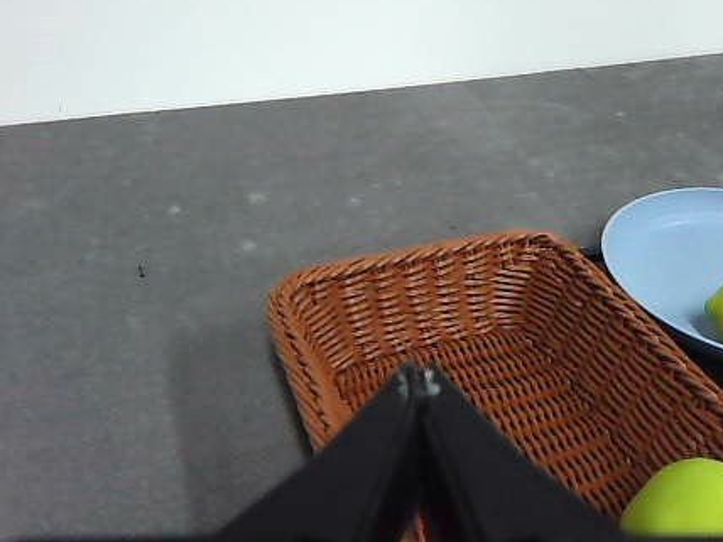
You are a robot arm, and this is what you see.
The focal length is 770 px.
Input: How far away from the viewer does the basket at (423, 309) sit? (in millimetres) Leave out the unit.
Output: 476
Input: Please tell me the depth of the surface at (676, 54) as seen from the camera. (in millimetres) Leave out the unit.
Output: 925
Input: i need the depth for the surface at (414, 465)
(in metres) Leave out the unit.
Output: 0.116
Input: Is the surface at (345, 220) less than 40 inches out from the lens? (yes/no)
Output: yes
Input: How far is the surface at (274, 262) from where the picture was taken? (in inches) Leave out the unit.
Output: 22.6
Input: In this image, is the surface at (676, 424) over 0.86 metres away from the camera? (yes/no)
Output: no
